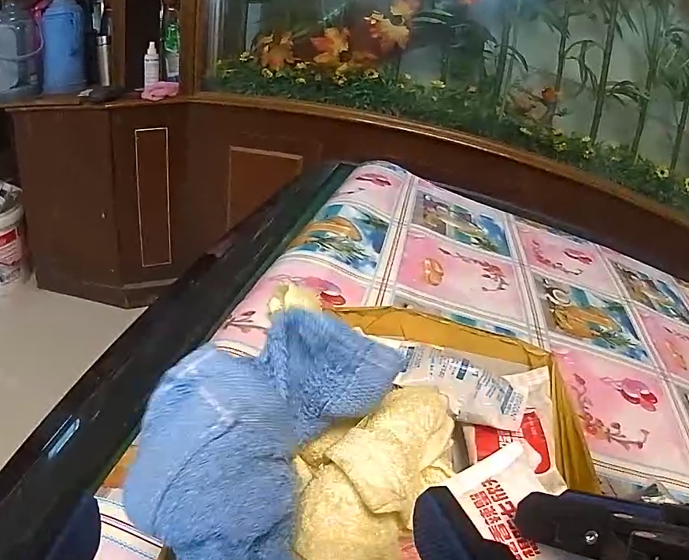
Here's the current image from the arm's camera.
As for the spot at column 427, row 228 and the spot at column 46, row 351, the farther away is the spot at column 46, row 351.
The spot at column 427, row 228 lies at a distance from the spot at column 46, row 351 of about 1.311 meters.
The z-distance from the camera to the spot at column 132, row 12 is 1.288 meters.
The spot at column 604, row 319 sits 0.482 meters from the camera.
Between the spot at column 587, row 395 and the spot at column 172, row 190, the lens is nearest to the spot at column 587, row 395.
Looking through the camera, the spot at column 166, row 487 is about 0.133 meters away.
